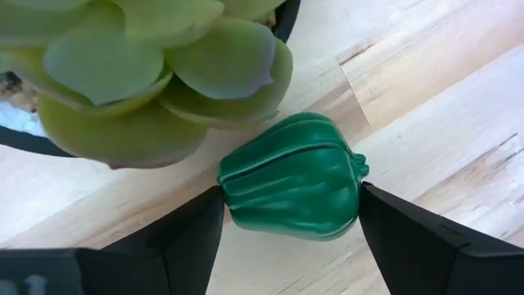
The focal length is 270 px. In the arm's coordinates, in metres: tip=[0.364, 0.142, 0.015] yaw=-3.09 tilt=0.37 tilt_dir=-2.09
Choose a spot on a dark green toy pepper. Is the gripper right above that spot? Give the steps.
Dark green toy pepper: at (295, 177)
Going straight down, the gripper lands at: (289, 196)
Error right in the image: about -0.003 m
Error up in the image: about 0.010 m
Image right, in the arm's axes = (cos(yaw), sin(yaw)) = (cos(-3.09), sin(-3.09)) = (-0.999, -0.052)
Image up, in the arm's axes = (-sin(yaw), cos(yaw)) = (0.052, -0.999)
Move = error right * image right + error up * image up = -0.003 * (-0.999, -0.052) + 0.010 * (0.052, -0.999) = (0.004, -0.010) m
Goal = tip + move = (0.364, 0.142) + (0.004, -0.010) = (0.368, 0.132) m
Distance to move = sqrt(0.004^2 + (-0.010)^2) = 0.011 m
Lined up (within 0.02 m)? 0.011 < 0.02, so yes
